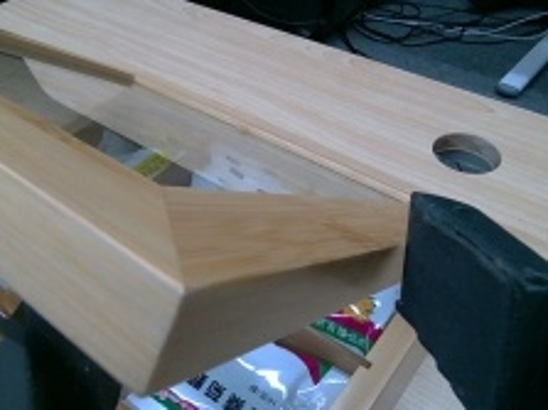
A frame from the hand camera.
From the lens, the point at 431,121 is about 0.438 meters away.
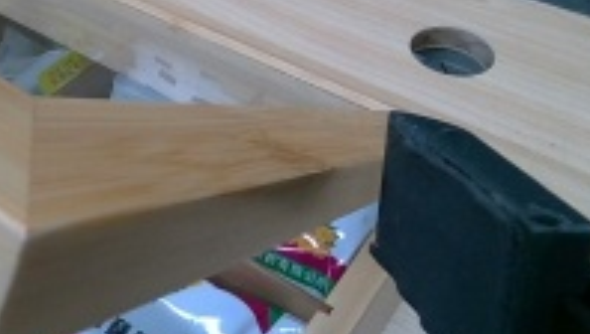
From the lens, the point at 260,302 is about 0.210 meters away.
